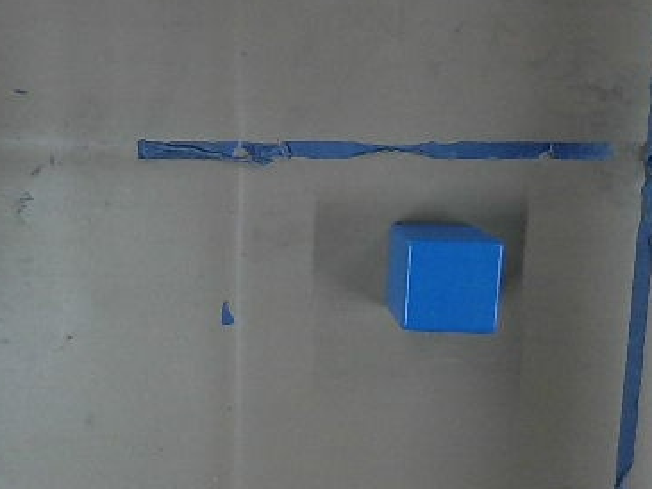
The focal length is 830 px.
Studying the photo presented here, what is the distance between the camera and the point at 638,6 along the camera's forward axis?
469mm

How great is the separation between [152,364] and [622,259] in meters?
0.277

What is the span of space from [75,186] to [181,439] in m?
0.162

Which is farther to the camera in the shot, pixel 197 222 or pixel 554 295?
pixel 554 295

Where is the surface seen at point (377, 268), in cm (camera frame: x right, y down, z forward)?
(2.9, 1.4, 48.2)

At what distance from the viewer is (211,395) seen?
1.596 ft

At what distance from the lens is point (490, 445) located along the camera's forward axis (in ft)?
1.675

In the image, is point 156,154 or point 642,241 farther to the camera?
point 642,241

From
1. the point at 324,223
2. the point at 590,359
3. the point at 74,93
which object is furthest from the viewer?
the point at 590,359

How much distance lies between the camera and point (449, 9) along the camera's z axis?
1.502ft

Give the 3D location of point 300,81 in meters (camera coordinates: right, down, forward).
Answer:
(-0.014, -0.090, 0.456)

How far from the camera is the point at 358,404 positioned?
497 millimetres

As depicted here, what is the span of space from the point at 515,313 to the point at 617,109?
12.7 cm

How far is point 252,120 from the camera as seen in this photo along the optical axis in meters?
0.458

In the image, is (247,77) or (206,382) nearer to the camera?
(247,77)

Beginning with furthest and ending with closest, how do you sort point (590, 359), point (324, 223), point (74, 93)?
point (590, 359) > point (324, 223) > point (74, 93)

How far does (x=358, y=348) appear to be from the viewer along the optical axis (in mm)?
490

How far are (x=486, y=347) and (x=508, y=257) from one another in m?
0.054

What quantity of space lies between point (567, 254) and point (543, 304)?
0.032m

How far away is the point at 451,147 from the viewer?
1.550 ft

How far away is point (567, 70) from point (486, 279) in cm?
13.0

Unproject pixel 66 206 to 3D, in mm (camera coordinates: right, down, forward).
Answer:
(-146, -21, 456)

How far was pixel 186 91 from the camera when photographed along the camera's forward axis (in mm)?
451
